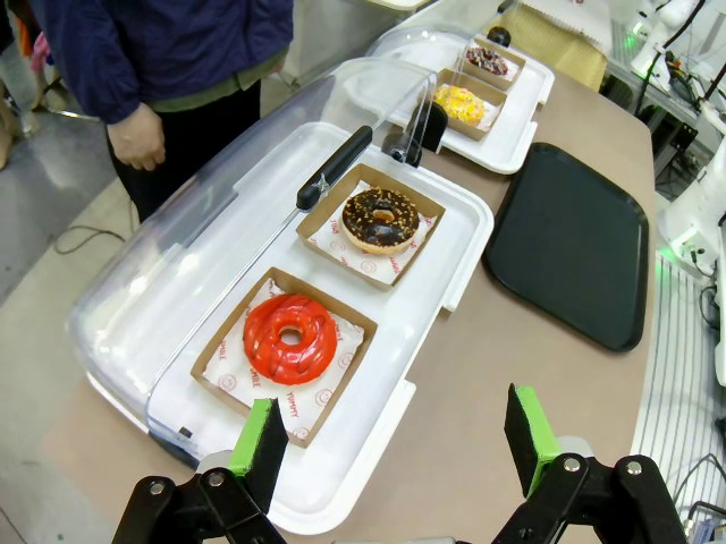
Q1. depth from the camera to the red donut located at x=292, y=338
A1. 0.39 meters

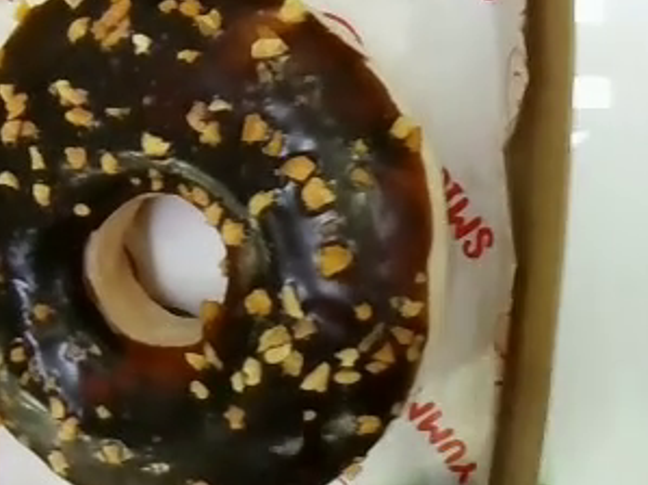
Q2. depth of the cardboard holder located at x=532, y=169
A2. 0.12 meters

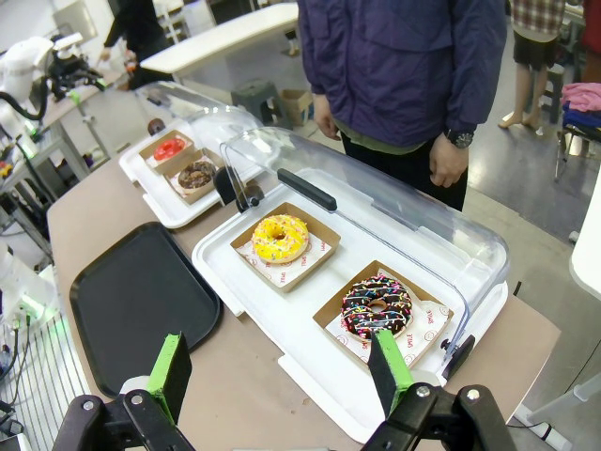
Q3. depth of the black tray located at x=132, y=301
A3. 0.57 meters

